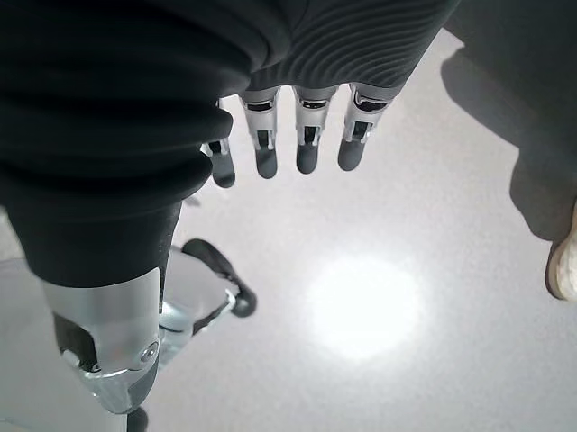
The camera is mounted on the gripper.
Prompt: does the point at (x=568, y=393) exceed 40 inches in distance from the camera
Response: nope

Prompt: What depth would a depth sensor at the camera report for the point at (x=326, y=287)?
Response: 23.5 inches

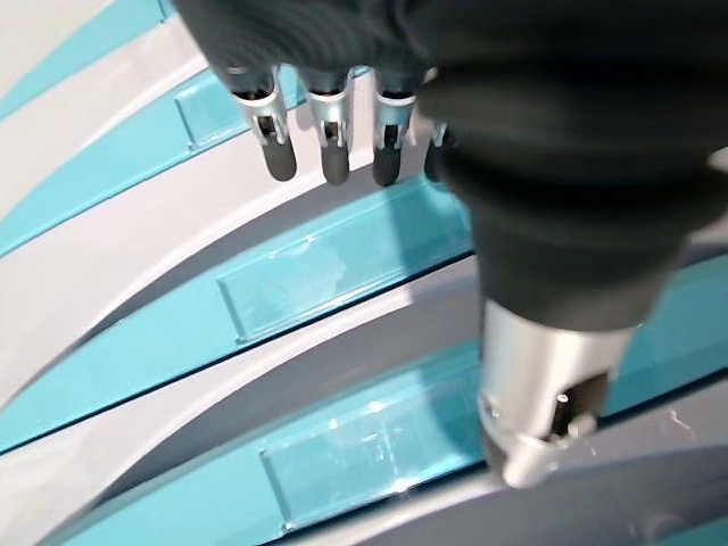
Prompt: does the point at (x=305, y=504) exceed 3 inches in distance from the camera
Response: yep

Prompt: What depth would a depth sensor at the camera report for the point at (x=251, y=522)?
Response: 6.3 inches

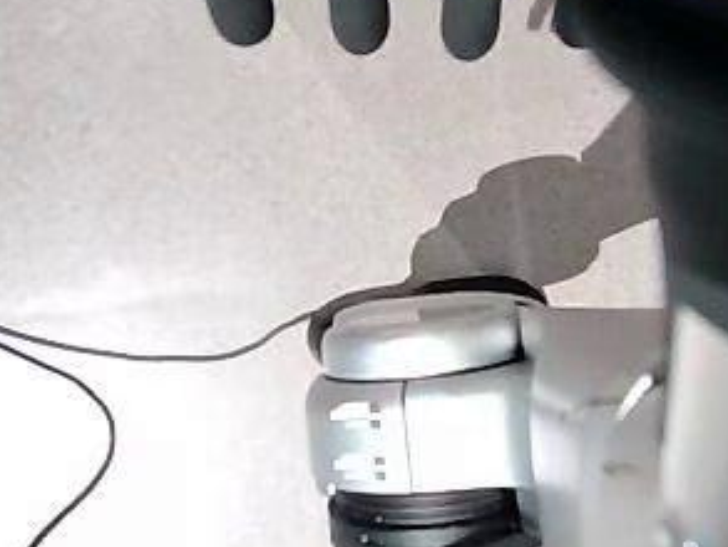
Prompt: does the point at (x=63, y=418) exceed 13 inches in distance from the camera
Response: yep

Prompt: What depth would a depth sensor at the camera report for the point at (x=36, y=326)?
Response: 24.6 inches

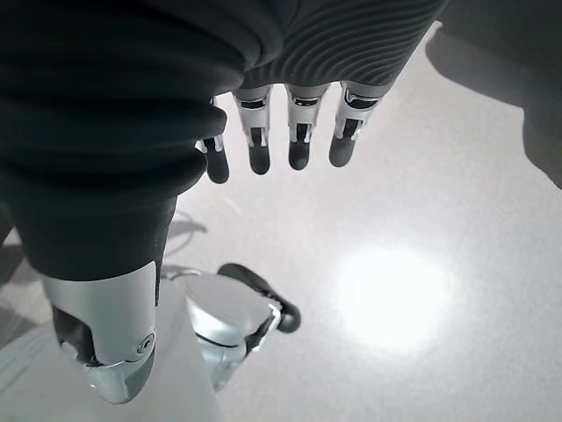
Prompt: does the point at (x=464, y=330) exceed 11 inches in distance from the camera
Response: yep

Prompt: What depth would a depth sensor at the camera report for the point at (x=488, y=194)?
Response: 23.6 inches

